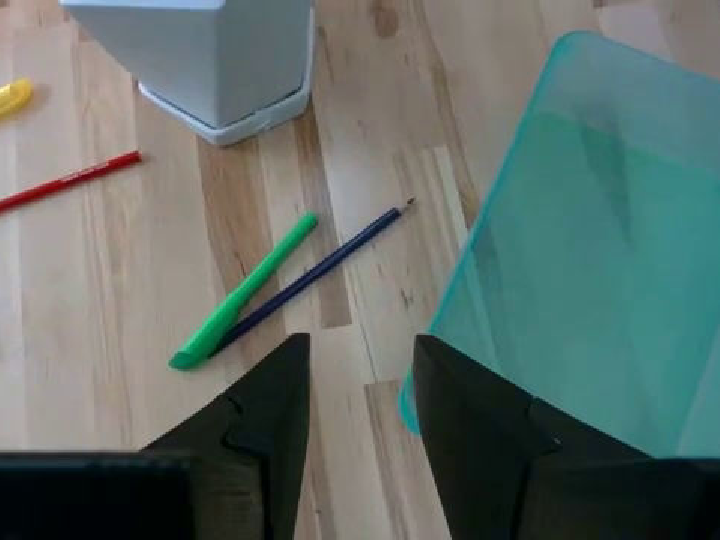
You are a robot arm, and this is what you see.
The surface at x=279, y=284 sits 0.325 m from the camera.
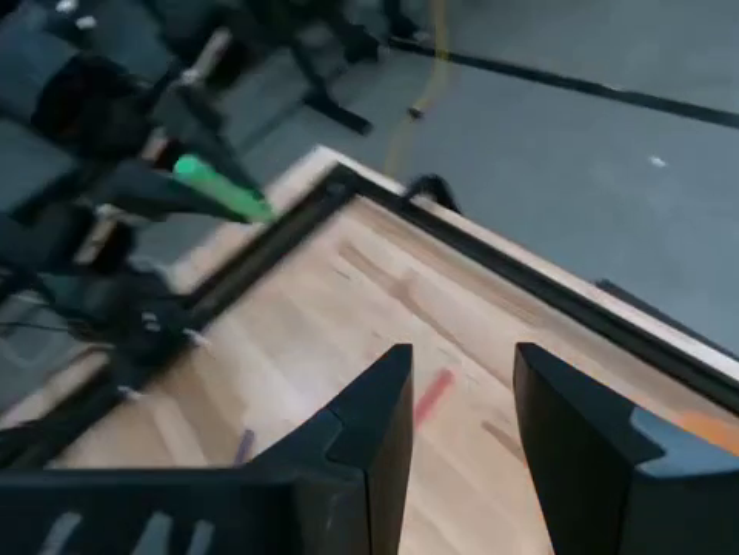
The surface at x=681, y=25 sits 2.040 m from the camera.
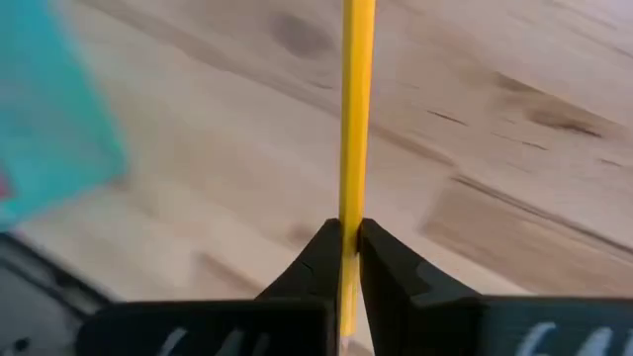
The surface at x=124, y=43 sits 0.199 m from the camera.
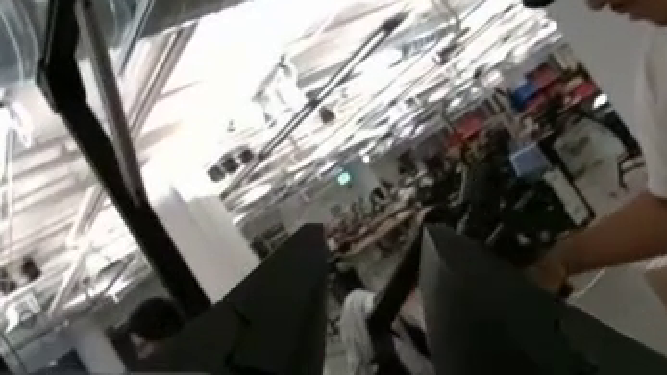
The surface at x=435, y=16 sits 5.323 m from the camera.
